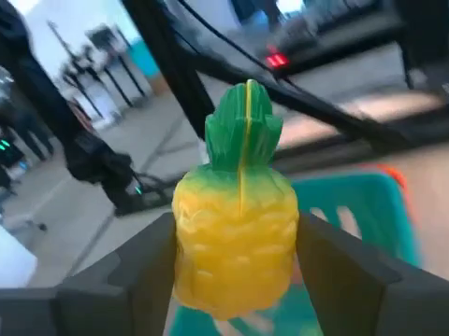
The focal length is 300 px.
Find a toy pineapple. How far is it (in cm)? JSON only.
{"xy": [234, 200], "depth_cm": 9.4}
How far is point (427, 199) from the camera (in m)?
0.321
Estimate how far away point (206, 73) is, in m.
0.392
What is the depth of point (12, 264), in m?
2.201
